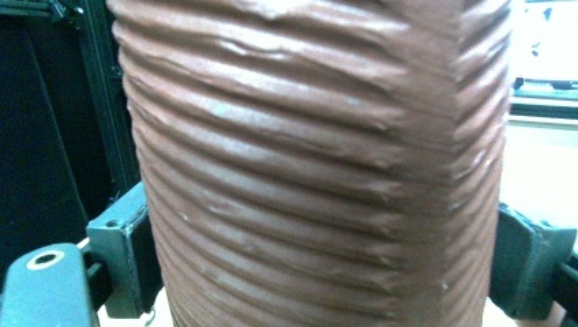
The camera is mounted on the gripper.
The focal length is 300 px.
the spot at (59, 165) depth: 1.043 m
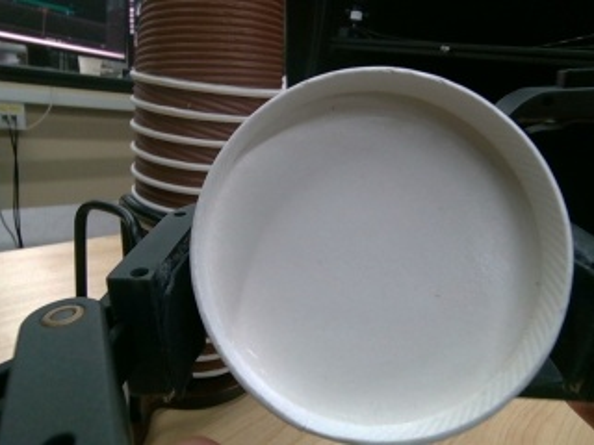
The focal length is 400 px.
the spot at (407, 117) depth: 0.084 m
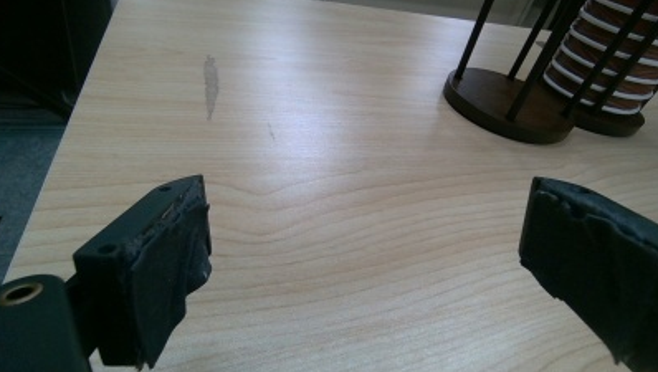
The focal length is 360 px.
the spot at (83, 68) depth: 1.218 m
